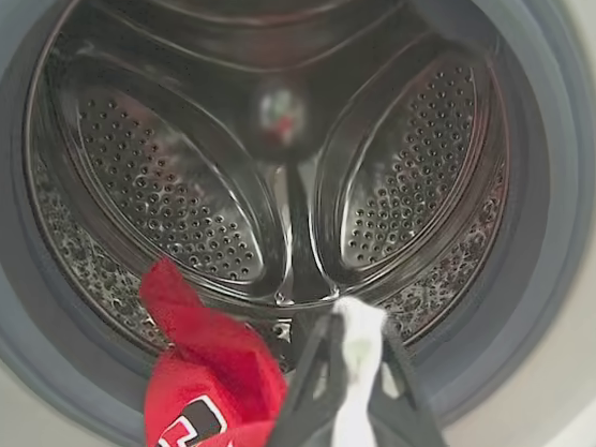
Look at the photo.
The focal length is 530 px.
1. How far away does the point at (577,169) sit from the point where this was shot? Report lengths in cm.
23.5 cm.
2. Which is farther out, the point at (6,406) or the point at (552,146)?
The point at (6,406).
3. What depth does the camera see the point at (473,12) at? Report lengths in cm.
23.1 cm.
4. Quick one: the point at (581,20) or the point at (51,321), which is farther out from the camera?
The point at (51,321).
5. If you measured straight from the point at (51,321) to the point at (473,12) with a ruler, what would you get? Report lengths in cm.
25.1 cm.
6. What's the camera depth reading for the point at (138,368)? Report lengths in cm.
30.8 cm.
